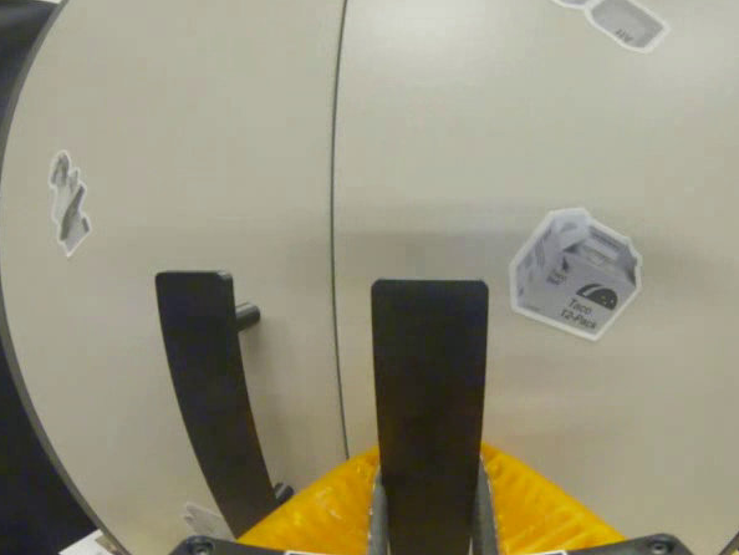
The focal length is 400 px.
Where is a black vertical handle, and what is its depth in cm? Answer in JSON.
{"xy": [428, 312], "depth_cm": 10.2}
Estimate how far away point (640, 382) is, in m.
0.141
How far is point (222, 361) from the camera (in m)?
0.110
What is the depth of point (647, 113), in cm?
12.0
